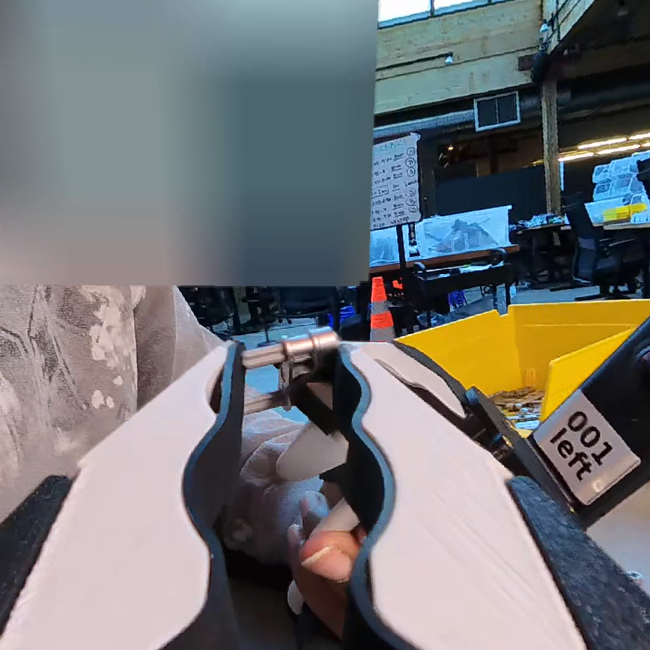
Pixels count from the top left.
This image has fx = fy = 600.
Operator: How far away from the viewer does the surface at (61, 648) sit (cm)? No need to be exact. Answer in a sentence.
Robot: From the viewpoint of this photo, the surface at (61, 648) is 6 cm away.
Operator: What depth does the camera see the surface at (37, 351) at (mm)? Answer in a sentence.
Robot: From the viewpoint of this photo, the surface at (37, 351) is 267 mm away.
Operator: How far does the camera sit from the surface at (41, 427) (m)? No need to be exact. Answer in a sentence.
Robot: The z-distance from the camera to the surface at (41, 427) is 0.26 m.
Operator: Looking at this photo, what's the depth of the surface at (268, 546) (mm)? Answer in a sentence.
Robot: Measured from the camera, the surface at (268, 546) is 354 mm away.
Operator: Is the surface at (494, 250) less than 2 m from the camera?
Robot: Nope.
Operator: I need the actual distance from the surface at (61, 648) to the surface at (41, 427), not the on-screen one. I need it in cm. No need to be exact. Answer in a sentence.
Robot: The 3D distance between the surface at (61, 648) and the surface at (41, 427) comes to 22 cm.
